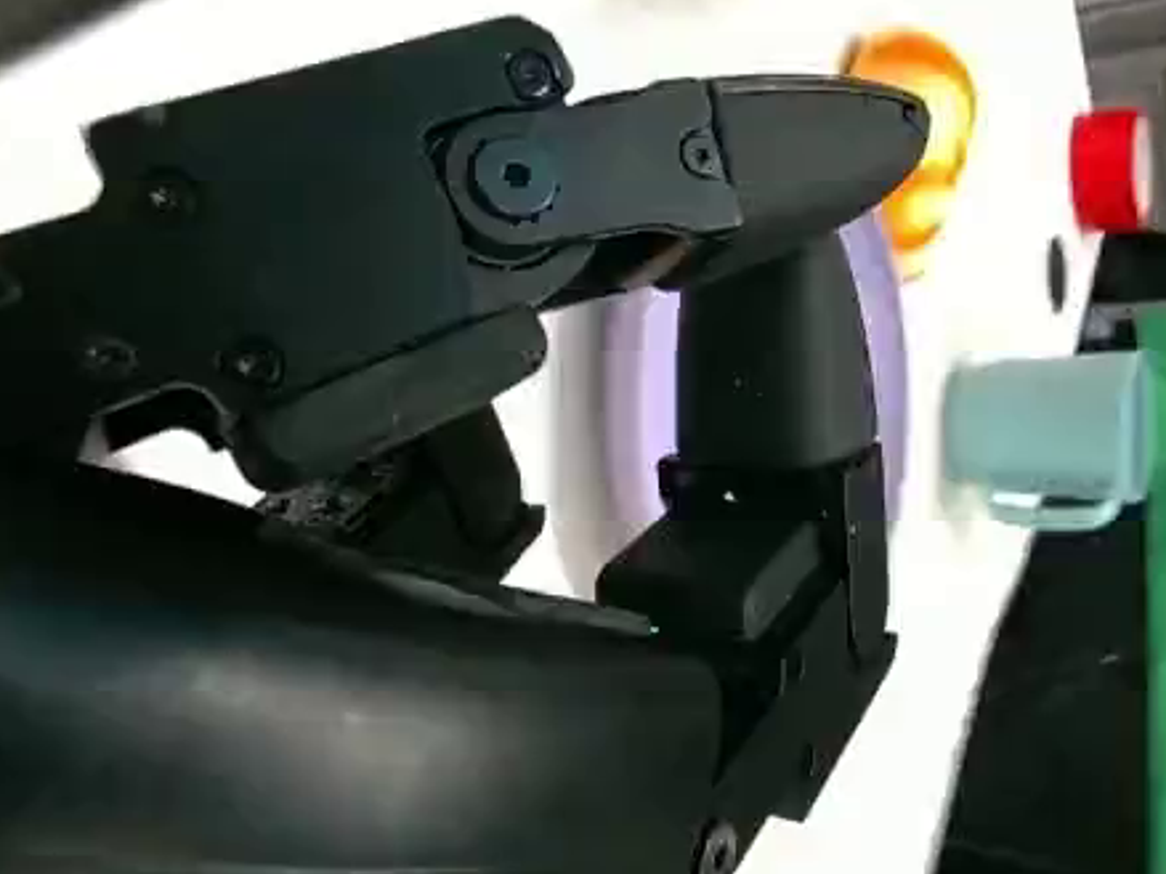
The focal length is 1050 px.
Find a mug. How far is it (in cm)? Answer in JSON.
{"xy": [1053, 437], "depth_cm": 52.4}
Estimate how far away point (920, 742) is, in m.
0.524
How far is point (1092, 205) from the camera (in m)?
0.805
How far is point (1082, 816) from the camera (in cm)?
84.2
